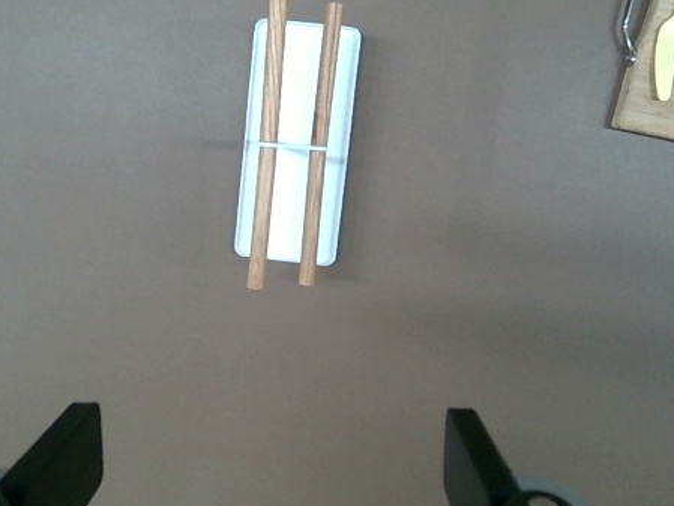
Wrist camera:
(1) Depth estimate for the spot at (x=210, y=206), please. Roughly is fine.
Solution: about 60 cm
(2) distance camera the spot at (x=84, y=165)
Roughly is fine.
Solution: about 59 cm
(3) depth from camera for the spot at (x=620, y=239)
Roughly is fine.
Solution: about 61 cm
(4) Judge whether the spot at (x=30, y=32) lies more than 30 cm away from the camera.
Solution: yep
